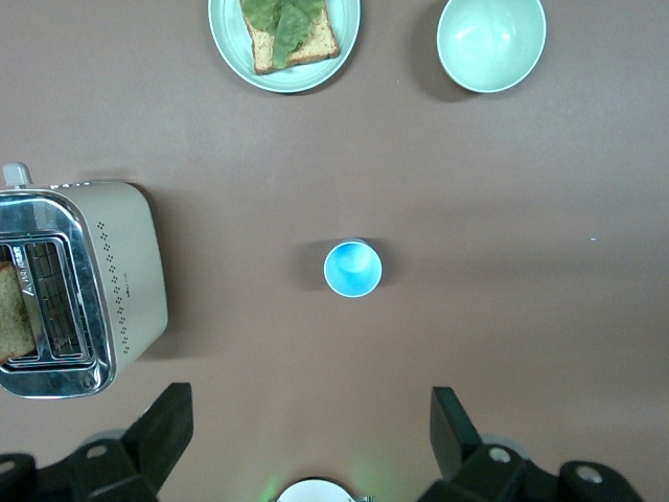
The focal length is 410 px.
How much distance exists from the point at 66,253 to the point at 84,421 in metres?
0.414

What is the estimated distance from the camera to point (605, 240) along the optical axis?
614mm

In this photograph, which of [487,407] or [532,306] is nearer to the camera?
[532,306]

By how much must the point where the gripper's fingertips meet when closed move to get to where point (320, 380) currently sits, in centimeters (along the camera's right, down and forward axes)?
(-1.9, 14.5, 51.1)

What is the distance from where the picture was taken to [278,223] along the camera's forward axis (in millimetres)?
614

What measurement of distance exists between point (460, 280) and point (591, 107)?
0.308 m

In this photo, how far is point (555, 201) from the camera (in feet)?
1.974

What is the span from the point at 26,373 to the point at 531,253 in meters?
0.698

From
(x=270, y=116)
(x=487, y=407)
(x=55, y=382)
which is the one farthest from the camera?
(x=487, y=407)

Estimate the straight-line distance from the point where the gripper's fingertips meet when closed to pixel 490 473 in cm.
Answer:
8.1

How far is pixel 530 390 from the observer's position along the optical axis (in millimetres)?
675

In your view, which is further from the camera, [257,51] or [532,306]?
[532,306]

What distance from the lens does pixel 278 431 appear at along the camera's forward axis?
2.294ft

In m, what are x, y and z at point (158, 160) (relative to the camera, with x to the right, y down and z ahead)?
(-0.264, -0.140, 0.594)

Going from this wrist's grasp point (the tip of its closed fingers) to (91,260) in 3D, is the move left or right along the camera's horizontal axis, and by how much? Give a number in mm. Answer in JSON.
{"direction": "left", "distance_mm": 264}

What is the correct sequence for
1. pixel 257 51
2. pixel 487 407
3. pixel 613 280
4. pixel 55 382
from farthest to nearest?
1. pixel 487 407
2. pixel 613 280
3. pixel 257 51
4. pixel 55 382

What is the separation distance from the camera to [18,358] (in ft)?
1.555

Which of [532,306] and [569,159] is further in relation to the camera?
[532,306]

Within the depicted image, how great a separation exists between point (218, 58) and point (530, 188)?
486 mm

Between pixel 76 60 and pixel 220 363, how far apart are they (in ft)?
1.626

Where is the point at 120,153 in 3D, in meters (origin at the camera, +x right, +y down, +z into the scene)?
(-0.319, -0.151, 0.592)

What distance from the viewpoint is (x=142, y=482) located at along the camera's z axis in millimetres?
90

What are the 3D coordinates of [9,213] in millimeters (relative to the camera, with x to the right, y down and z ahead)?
(-353, -45, 432)

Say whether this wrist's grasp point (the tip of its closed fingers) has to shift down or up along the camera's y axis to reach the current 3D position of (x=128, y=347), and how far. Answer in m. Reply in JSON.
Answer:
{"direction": "down", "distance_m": 0.055}

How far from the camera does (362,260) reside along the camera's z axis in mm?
612

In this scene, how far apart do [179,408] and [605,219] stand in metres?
0.664

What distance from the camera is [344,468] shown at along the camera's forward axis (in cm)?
71.5
